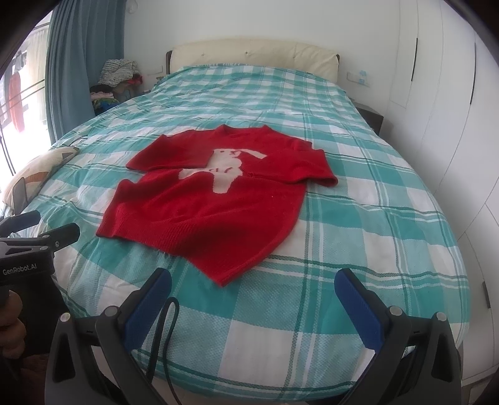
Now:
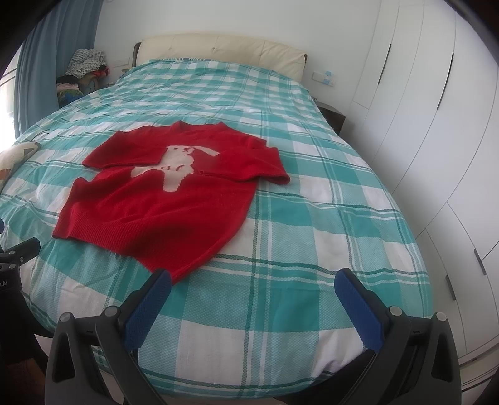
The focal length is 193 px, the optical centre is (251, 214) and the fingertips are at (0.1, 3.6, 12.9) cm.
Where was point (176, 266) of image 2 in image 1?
[228, 266]
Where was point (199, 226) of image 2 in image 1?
[252, 226]
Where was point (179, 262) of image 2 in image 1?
[232, 262]
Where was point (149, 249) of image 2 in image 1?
[201, 249]
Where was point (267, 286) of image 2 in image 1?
[319, 287]
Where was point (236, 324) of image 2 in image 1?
[286, 325]
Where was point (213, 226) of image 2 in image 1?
[265, 227]
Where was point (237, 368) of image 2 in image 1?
[282, 369]
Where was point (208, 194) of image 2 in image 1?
[259, 196]
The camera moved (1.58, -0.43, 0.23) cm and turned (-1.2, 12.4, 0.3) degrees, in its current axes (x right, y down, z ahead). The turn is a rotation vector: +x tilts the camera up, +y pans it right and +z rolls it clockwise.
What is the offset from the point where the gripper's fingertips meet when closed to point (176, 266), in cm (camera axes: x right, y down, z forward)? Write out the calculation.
Match in image 1: (228, 266)
Lens distortion: small
Without the rotation = (228, 266) rotated by (1.2, -12.4, -0.3) degrees = (184, 264)
Shift in x = 184 - 176 = 8 px, too small to triangulate
Depth by eye ≈ 21.7 cm
Right of the camera ≈ -9.2 cm
Down from the camera ≈ 6.3 cm
From the fingertips = (right, down, depth) - fingertips = (-9.2, 6.3, 21.7) - (0.1, 3.6, 12.9) = (-9.3, 2.7, 8.8) cm
Between the fingers? no
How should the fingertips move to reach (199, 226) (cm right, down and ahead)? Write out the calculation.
Match in image 1: (252, 226)
Lens distortion: too large to triangulate
Depth by eye ≈ 26.3 cm
Right of the camera ≈ -7.3 cm
Down from the camera ≈ 1.6 cm
From the fingertips = (right, down, depth) - fingertips = (-7.3, 1.6, 26.3) - (0.1, 3.6, 12.9) = (-7.4, -2.0, 13.4) cm
Between the fingers? no
